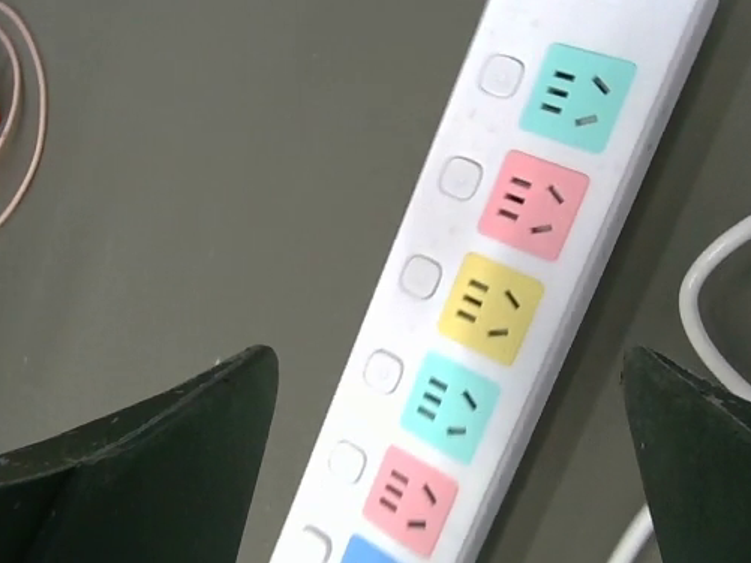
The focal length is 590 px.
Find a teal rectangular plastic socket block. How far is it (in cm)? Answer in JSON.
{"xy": [580, 89], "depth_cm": 21.1}
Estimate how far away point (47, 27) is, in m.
0.366
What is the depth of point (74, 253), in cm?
35.1
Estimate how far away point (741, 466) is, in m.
0.089
